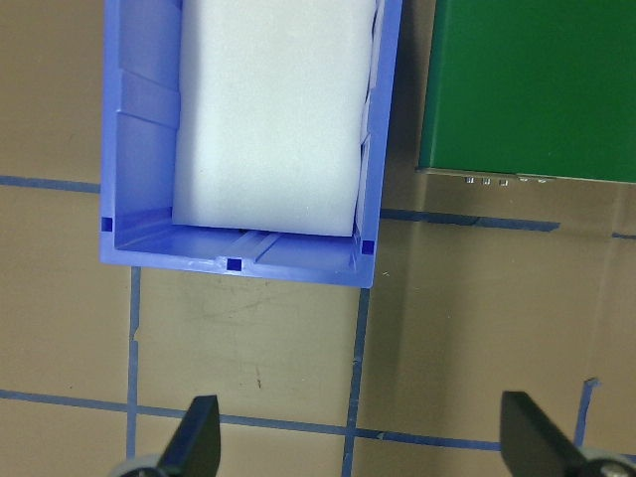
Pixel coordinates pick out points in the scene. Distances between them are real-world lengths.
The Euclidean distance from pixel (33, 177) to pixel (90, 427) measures 28.7 cm.
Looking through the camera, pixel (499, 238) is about 46.2 cm away.
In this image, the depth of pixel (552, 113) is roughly 36.8 cm.
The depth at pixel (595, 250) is 45.8 cm.
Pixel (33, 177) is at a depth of 48.4 cm.
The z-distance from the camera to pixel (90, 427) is 52.5 cm.
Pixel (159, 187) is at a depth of 40.8 cm.
